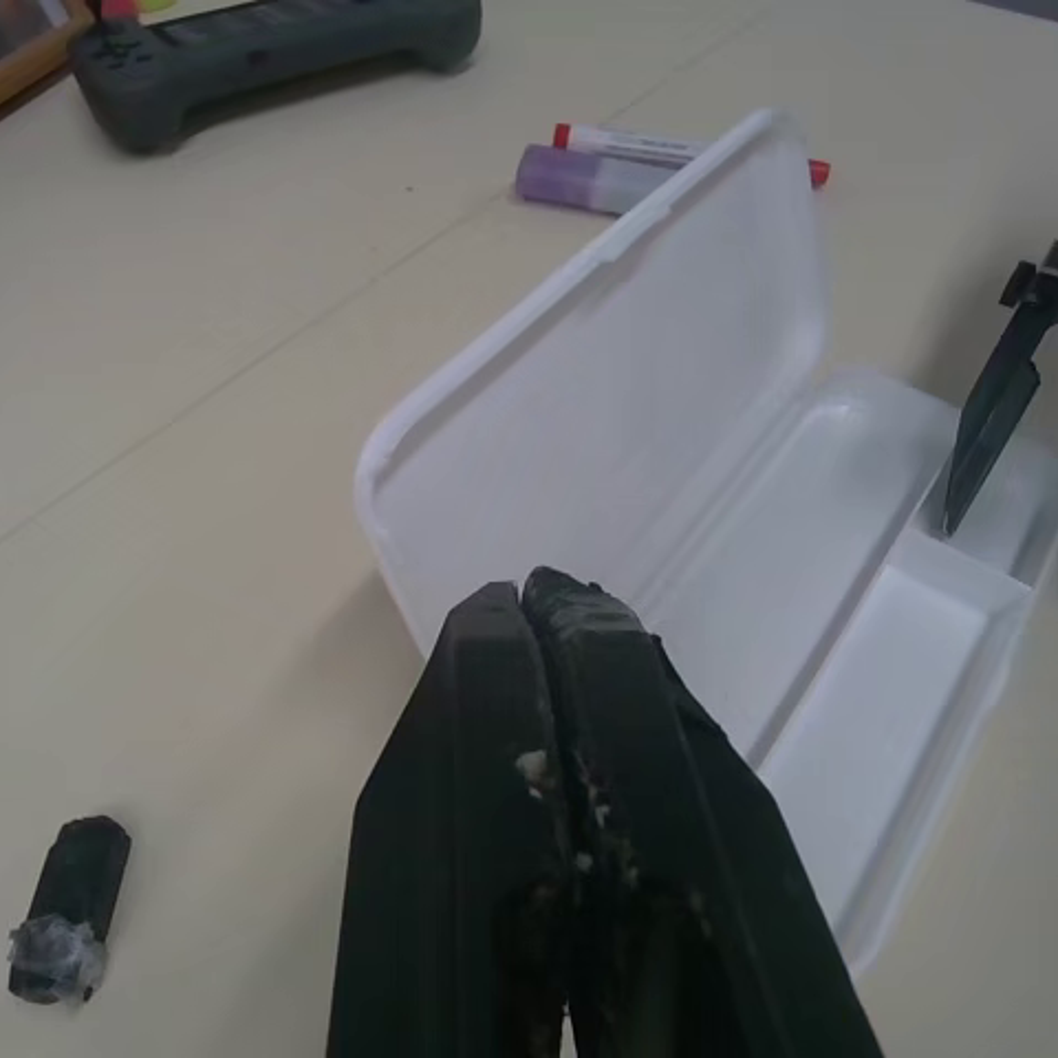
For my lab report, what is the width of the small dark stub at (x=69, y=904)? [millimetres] Somewhere near 18 mm.
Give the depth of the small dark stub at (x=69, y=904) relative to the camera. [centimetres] Depth: 19.2 cm.
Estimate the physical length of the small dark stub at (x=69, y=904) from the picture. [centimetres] 3.9 cm end to end.
